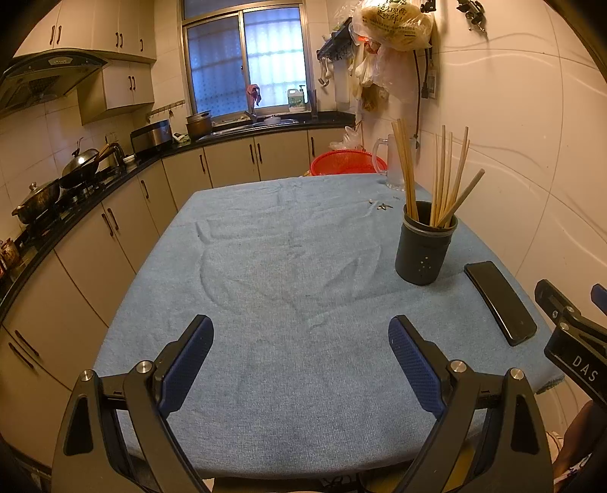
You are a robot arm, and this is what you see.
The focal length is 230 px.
As for the spot at (116,165) and the spot at (281,112), the farther away is the spot at (281,112).
The distance of the spot at (189,90) from the spot at (149,370) is about 2413 millimeters.
Along the camera's viewing axis, the spot at (189,90) is 1614 millimeters out.
Along the camera's viewing axis, the spot at (355,398) is 194 millimeters out.
Between the spot at (149,282) and the spot at (348,211), the one lying at greater depth is the spot at (348,211).
As the crow flies, the spot at (355,398) to the spot at (116,165) is 2069 millimeters.
